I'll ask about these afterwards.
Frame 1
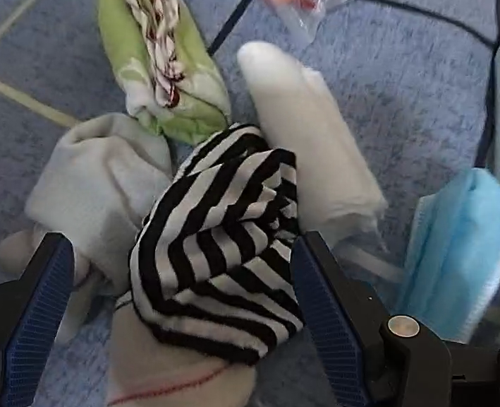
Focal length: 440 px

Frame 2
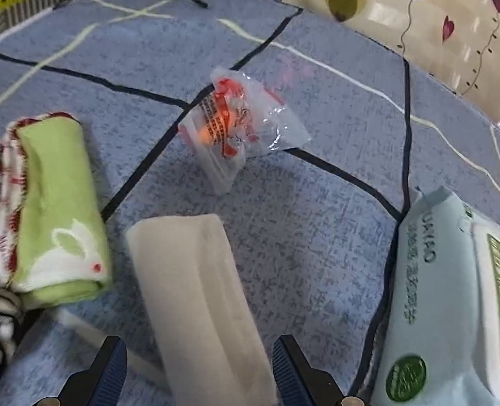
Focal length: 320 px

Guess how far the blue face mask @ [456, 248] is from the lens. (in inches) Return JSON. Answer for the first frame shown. {"answer_in": 5.2}
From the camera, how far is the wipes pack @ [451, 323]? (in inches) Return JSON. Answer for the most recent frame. {"answer_in": 4.6}
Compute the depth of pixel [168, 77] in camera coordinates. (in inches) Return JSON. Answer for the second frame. {"answer_in": 9.4}
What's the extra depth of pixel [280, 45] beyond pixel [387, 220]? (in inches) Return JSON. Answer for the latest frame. {"answer_in": 4.4}
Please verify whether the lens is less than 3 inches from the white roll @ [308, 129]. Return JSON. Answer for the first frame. {"answer": false}
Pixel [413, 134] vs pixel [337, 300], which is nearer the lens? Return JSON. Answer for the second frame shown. {"answer": "pixel [337, 300]"}
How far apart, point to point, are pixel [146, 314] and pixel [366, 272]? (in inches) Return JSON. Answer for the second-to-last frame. {"answer_in": 3.7}
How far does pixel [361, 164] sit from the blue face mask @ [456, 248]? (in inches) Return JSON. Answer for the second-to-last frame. {"answer_in": 2.2}
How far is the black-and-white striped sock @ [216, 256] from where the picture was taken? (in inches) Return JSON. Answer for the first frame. {"answer_in": 5.2}
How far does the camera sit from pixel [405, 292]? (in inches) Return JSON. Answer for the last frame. {"answer_in": 6.1}
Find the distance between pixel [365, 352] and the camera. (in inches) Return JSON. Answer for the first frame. {"answer_in": 3.1}
